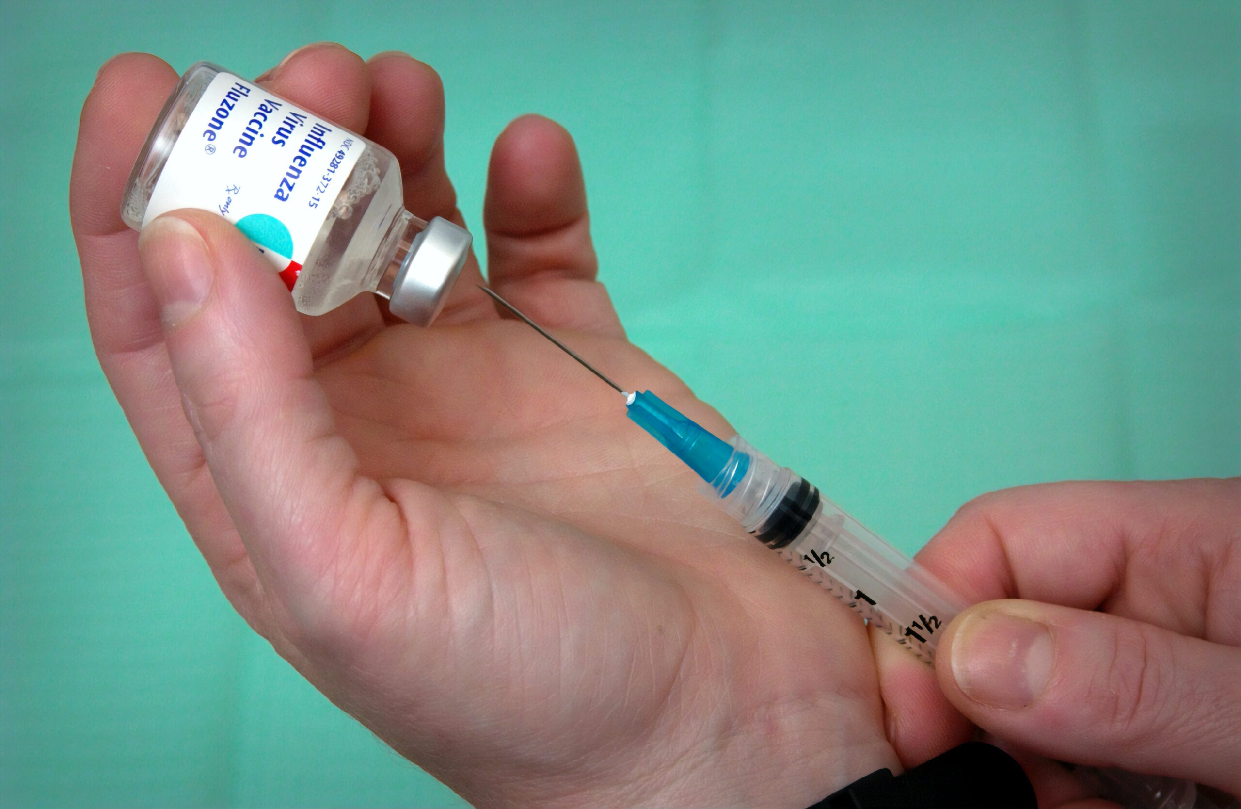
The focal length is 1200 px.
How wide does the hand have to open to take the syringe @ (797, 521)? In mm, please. 10 millimetres
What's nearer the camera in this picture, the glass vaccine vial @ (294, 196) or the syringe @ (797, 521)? the glass vaccine vial
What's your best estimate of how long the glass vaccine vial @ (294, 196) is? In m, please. 0.042 metres
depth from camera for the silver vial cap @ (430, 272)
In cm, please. 15.8 centimetres
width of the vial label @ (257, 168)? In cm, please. 2.0 centimetres
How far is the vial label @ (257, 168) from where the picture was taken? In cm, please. 14.7 centimetres
